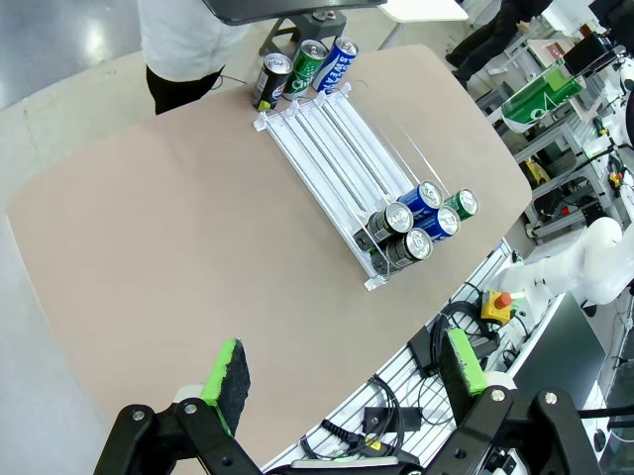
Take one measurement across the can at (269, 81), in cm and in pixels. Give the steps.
Actual span ≈ 5.1 cm
Opposite edges: (257, 77), (284, 87)
Span in pixels = √((284 − 257)² + (87 − 77)²) = 29 px
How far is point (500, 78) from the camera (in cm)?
284.5
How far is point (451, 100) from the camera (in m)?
0.933
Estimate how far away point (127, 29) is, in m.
1.593
